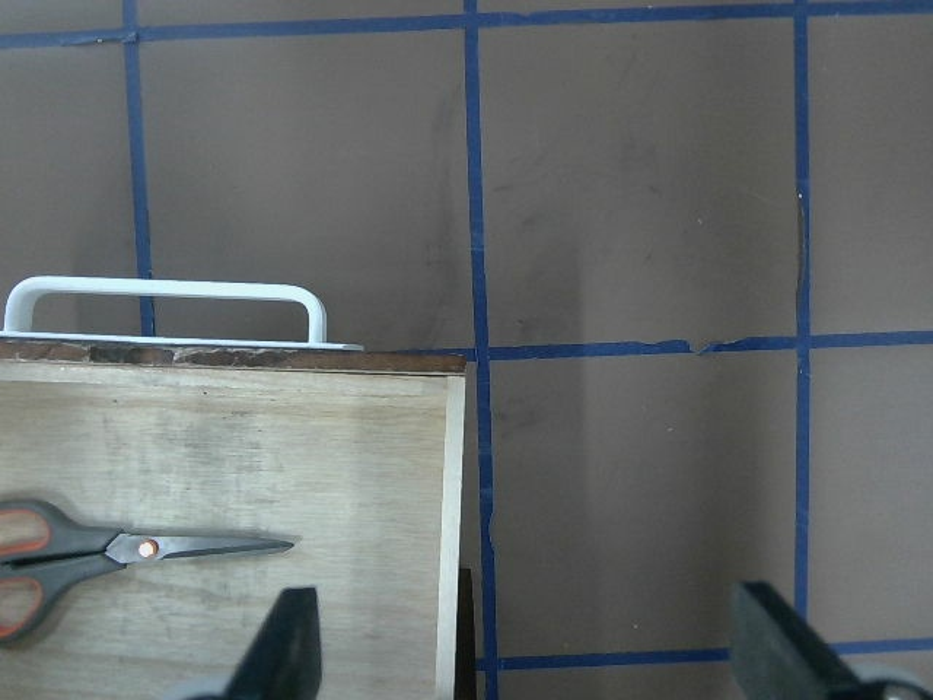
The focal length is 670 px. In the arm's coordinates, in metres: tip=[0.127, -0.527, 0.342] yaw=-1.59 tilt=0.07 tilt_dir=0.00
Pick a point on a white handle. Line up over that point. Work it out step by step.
White handle: pixel (31, 290)
Going straight down, the gripper lands at: (488, 419)
Error right in the image ≈ -0.241 m
Error up in the image ≈ 0.090 m
Image right, in the arm's axes = (cos(yaw), sin(yaw)) = (cos(-1.59), sin(-1.59)) = (-0.019, -1.000)
Image up, in the arm's axes = (-sin(yaw), cos(yaw)) = (1.000, -0.019)
Move = error right × image right + error up × image up = -0.241 × (-0.019, -1.000) + 0.090 × (1.000, -0.019) = (0.095, 0.239) m
Target = tip + move = (0.127, -0.527) + (0.095, 0.239) = (0.222, -0.288) m
Length of the move = √(0.095² + 0.239²) = 0.257 m
Lined up before moving (within 0.02 m)? 0.257 ≥ 0.02, so no
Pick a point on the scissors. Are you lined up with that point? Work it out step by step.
Scissors: pixel (50, 553)
Going straight down, the gripper lands at: (488, 419)
Error right in the image ≈ -0.242 m
Error up in the image ≈ -0.052 m
Image right, in the arm's axes = (cos(yaw), sin(yaw)) = (cos(-1.59), sin(-1.59)) = (-0.019, -1.000)
Image up, in the arm's axes = (-sin(yaw), cos(yaw)) = (1.000, -0.019)
Move = error right × image right + error up × image up = -0.242 × (-0.019, -1.000) + (-0.052) × (1.000, -0.019) = (-0.047, 0.243) m
Target = tip + move = (0.127, -0.527) + (-0.047, 0.243) = (0.080, -0.284) m
Length of the move = √((-0.047)² + 0.243²) = 0.248 m
Lined up (within 0.02 m)? 0.248 ≥ 0.02, so no
